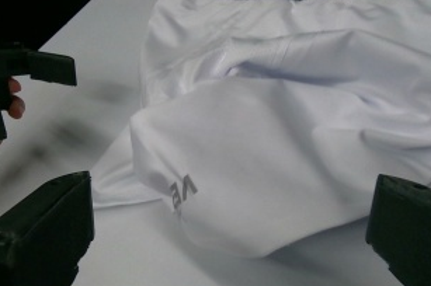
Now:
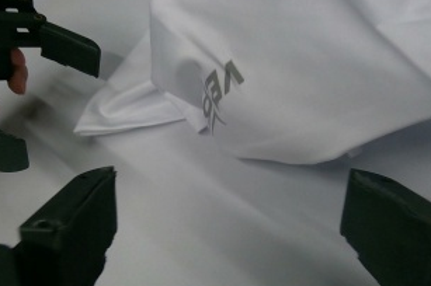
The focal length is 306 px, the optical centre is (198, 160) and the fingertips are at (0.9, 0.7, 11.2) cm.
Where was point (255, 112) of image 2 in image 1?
[207, 212]
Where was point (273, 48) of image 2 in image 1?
[220, 162]
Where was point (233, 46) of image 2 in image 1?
[191, 161]
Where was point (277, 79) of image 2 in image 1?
[222, 188]
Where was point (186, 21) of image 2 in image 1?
[156, 139]
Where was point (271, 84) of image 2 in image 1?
[218, 192]
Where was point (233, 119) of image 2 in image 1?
[191, 219]
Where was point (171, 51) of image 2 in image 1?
[144, 161]
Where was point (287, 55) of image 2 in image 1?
[230, 169]
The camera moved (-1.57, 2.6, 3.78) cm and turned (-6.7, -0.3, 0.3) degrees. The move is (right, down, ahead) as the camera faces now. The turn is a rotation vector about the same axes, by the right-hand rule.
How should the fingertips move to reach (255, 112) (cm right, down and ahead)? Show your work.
Same point in image 1: (207, 212)
Lens distortion: small
Without the rotation = (207, 212) rotated by (6.7, 0.3, -0.3) degrees = (209, 176)
Parallax in y = 176 - 112 = 64 px
Pixels from centre = 176 - 160 = 16 px
Depth = (focal length * move down - pixels from centre * move ahead) / parallax = (306 * 2.6 - 16 * 3.78) / 64 = (795.6 - 60.48) / 64 = 735.12 / 64 = 11.5 cm
Right of the camera = (x - centre x) * depth / focal length = (255 - 198) * 11.5 / 306 = 2.1 cm
Down from the camera = (y - centre y) * depth / focal length = (112 - 160) * 11.5 / 306 = -1.8 cm
From the fingertips = (right, down, depth) - fingertips = (2.1, -1.8, 11.5) - (0.9, 0.7, 11.2) = (1.2, -2.5, 0.3) cm
Between the fingers? no
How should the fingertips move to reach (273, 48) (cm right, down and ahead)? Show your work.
Same point in image 1: (220, 162)
Lens distortion: small
Without the rotation = (220, 162) rotated by (6.7, 0.3, -0.3) degrees = (222, 126)
Parallax in y = 126 - 48 = 78 px
Pixels from centre = 126 - 160 = -34 px
Depth = (focal length * move down - pixels from centre * move ahead) / parallax = (306 * 2.6 - (-34) * 3.78) / 78 = (795.6 - (-128.52)) / 78 = 924.12 / 78 = 11.8 cm
Right of the camera = (x - centre x) * depth / focal length = (273 - 198) * 11.8 / 306 = 2.9 cm
Down from the camera = (y - centre y) * depth / focal length = (48 - 160) * 11.8 / 306 = -4.3 cm
From the fingertips = (right, down, depth) - fingertips = (2.9, -4.3, 11.8) - (0.9, 0.7, 11.2) = (2.0, -5.0, 0.6) cm
Between the fingers? no
